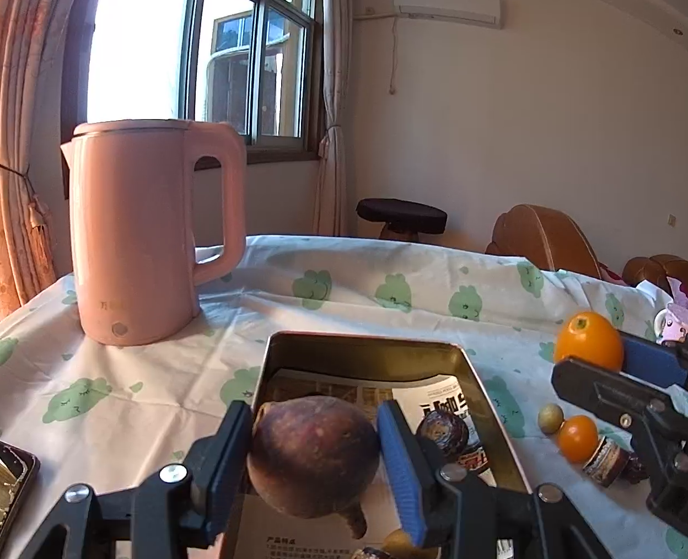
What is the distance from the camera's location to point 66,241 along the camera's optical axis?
737 millimetres

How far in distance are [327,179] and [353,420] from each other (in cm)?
232.5

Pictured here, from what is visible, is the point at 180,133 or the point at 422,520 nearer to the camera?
the point at 422,520

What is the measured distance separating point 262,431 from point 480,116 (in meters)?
2.60

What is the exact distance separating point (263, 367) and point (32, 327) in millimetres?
267

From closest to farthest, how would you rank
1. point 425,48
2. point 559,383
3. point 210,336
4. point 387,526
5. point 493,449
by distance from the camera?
point 559,383
point 387,526
point 493,449
point 210,336
point 425,48

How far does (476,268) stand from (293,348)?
0.29 meters

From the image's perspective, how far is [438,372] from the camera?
0.26m

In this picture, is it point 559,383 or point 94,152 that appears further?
point 94,152

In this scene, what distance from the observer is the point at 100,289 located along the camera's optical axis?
0.25 m

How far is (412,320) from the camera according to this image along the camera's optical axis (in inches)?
14.48

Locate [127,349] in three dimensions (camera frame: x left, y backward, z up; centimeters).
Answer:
(20.6, -26.8, -6.1)

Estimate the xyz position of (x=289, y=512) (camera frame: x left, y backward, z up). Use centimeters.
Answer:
(1.8, -9.5, -8.0)

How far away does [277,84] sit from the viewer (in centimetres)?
185.3

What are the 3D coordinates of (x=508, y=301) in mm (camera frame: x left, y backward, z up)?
(-216, -403, -23)

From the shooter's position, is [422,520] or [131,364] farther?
[131,364]

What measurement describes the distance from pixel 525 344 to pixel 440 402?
182 millimetres

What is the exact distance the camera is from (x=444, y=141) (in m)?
2.29

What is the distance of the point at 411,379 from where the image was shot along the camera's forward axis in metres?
0.27

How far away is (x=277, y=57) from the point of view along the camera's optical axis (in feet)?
5.79

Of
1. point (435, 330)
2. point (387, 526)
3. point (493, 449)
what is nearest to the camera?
point (387, 526)

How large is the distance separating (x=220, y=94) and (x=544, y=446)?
1761mm

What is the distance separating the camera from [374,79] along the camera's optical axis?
2.27 meters
